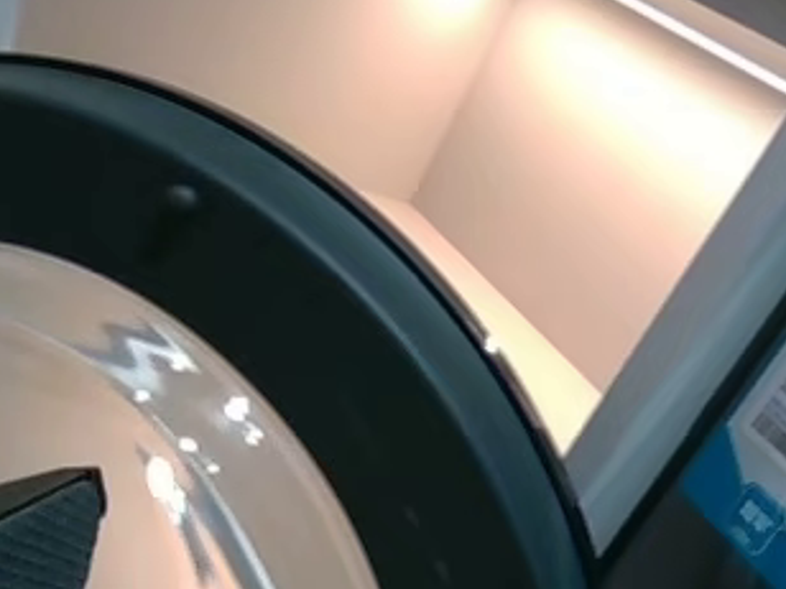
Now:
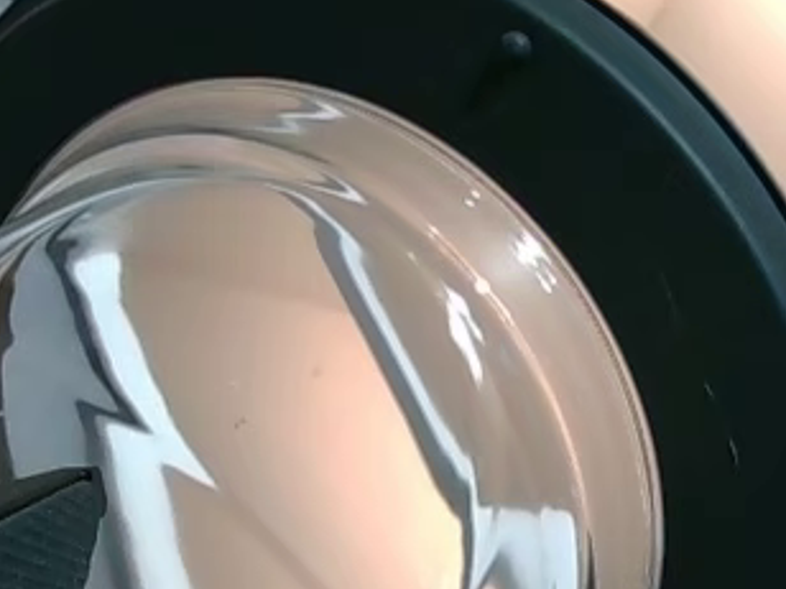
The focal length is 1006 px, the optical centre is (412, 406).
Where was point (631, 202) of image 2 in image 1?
[313, 340]
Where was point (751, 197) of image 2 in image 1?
[428, 325]
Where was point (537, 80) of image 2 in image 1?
[209, 229]
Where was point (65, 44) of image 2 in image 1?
out of view
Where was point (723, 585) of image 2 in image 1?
out of view
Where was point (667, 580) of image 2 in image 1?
out of view
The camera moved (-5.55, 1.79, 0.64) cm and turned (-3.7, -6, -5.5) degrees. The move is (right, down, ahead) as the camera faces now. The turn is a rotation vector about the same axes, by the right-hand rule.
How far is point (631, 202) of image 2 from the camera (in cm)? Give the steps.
Same point in image 1: (313, 340)
Lens distortion: small
Corrected for the turn = (313, 340) rotated by (3.7, 6, 5.5) degrees = (428, 271)
Disparity in x = 428 - 631 = -203 px
Pixels from centre = 428 - 412 = 16 px
Depth = (focal length * move right - pixels from centre * move ahead) / disparity = (1006 * (-5.55) - 16 * 0.64) / (-203) = (-5583.3 - 10.24) / (-203) = -5593.54 / (-203) = 27.6 cm
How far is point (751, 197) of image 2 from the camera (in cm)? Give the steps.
Same point in image 1: (428, 325)
Lens distortion: small
Corrected for the turn = (428, 325) rotated by (3.7, 6, 5.5) degrees = (545, 265)
Disparity in x = 545 - 751 = -206 px
Pixels from centre = 545 - 412 = 133 px
Depth = (focal length * move right - pixels from centre * move ahead) / disparity = (1006 * (-5.55) - 133 * 0.64) / (-206) = (-5583.3 - 85.12) / (-206) = -5668.42 / (-206) = 27.5 cm
